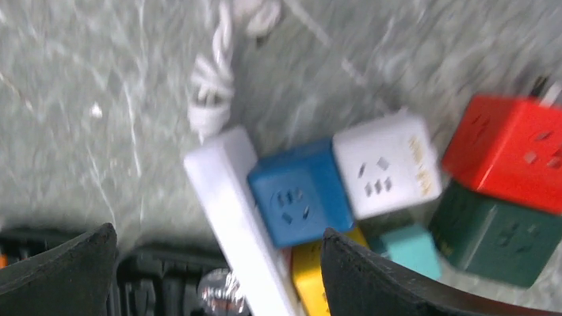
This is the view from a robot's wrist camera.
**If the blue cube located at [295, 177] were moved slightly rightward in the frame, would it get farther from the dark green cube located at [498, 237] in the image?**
no

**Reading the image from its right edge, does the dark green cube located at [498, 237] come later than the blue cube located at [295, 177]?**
no

